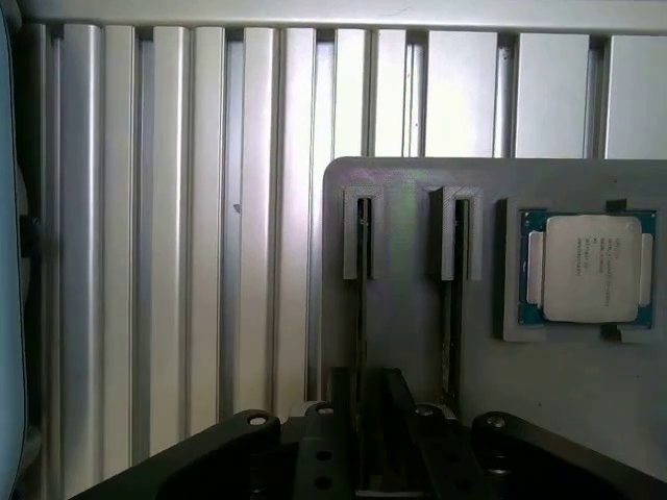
Work out how far the grey holder at 406,314 is from the camera's viewpoint. No need to be exact. Answer: About 7 inches from the camera.
Work out how far the point at 603,450 is from the camera's viewpoint. No need to be exact. Answer: About 7 inches from the camera.
Work out how far the processor chip at 592,268 is from the camera's viewpoint. No need to be exact. Answer: About 6 inches from the camera.
